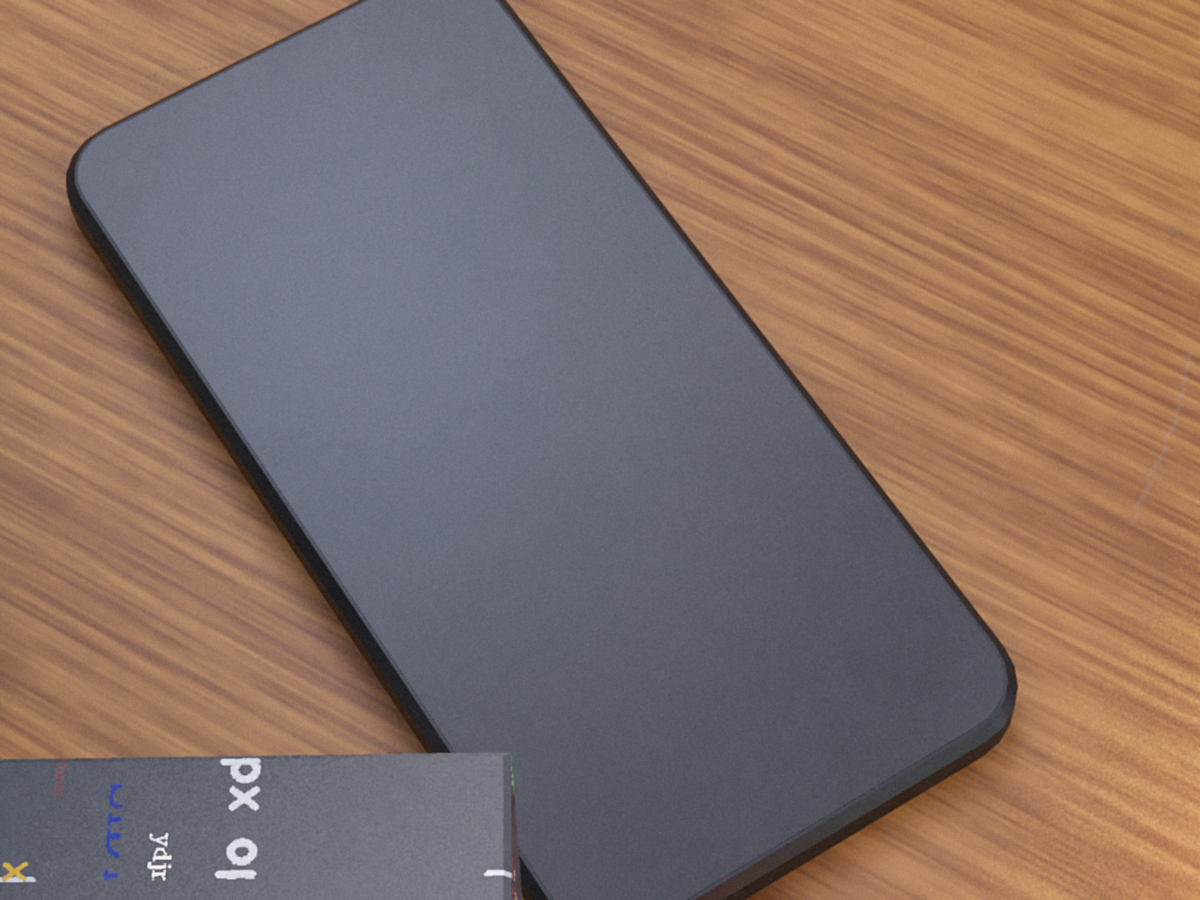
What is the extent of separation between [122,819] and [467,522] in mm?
121

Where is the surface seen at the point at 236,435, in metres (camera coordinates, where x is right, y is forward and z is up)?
(-0.051, 0.470, 0.002)

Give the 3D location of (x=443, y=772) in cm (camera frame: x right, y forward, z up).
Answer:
(-1.7, 35.2, -3.4)

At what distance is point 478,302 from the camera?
480 millimetres

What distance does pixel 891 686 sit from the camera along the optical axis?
0.45 meters

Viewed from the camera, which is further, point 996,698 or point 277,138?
point 277,138

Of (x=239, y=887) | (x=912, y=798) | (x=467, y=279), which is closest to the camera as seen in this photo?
(x=239, y=887)

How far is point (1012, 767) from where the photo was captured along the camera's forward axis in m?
0.45

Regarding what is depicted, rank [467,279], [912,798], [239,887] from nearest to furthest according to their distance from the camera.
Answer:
1. [239,887]
2. [912,798]
3. [467,279]

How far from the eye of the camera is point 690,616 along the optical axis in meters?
0.46

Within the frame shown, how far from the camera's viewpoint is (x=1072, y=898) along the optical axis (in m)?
0.44

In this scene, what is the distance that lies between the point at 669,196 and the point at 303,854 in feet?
0.58

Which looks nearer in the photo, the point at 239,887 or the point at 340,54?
the point at 239,887

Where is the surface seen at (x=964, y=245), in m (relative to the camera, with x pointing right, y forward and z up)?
(0.054, 0.494, 0.030)

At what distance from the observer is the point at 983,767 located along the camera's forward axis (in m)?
0.45

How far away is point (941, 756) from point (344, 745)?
3.19 inches

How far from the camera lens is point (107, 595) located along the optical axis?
466 millimetres

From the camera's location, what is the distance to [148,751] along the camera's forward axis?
0.45 meters

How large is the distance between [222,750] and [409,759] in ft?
0.35

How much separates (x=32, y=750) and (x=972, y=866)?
0.422 ft

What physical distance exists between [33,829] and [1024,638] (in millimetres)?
164

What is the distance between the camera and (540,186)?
1.606ft

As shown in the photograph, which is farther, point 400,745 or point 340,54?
point 340,54
